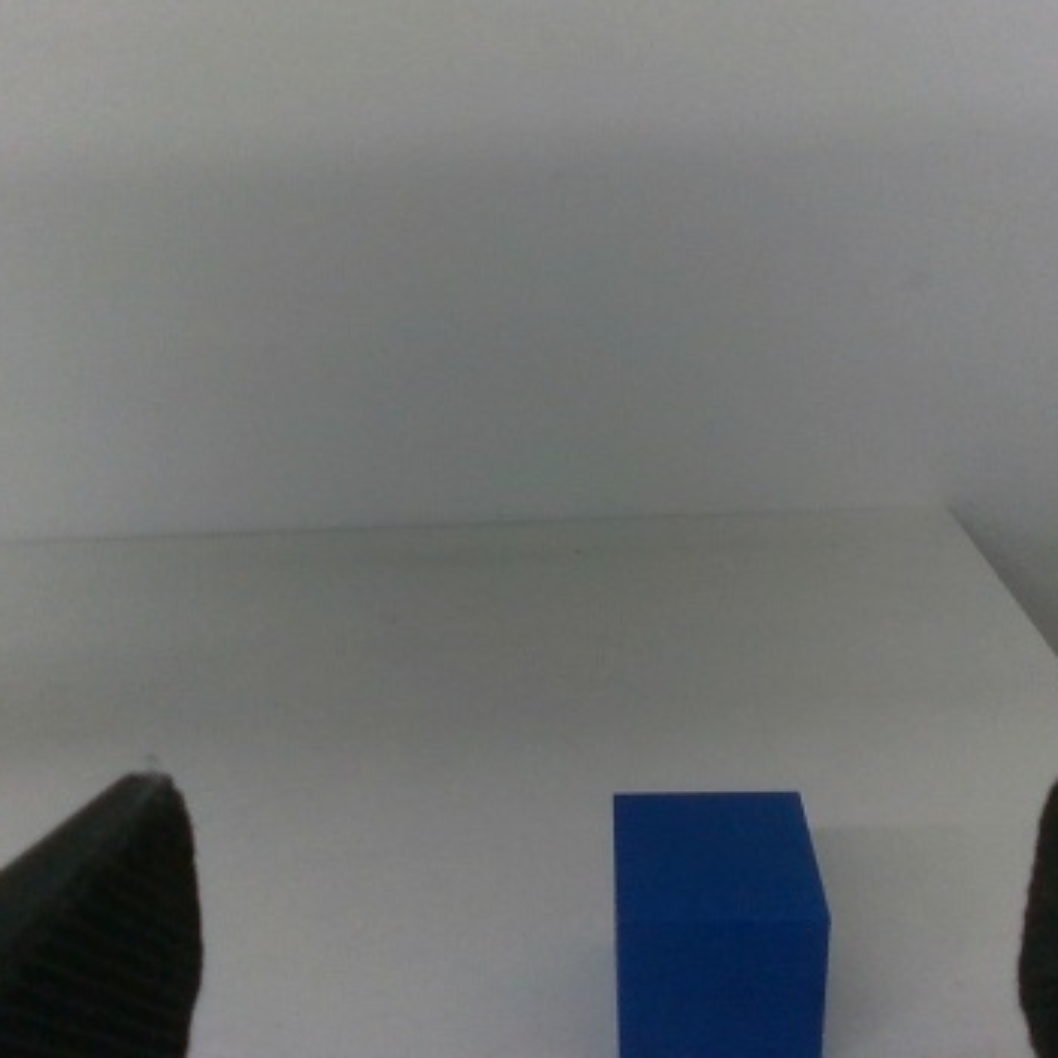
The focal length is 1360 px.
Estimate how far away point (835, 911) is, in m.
0.398
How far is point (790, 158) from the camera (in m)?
0.598
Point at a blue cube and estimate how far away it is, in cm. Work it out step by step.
Position in the image: (717, 887)
Edge pixels: (618, 924), (826, 924)
Apparent span = 826 - 618 = 208 px
True span: about 4.8 cm
Depth = focal length * true span / apparent span = 1360 * 4.8 / 208 = 31.4 cm
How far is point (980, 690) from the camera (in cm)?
50.7
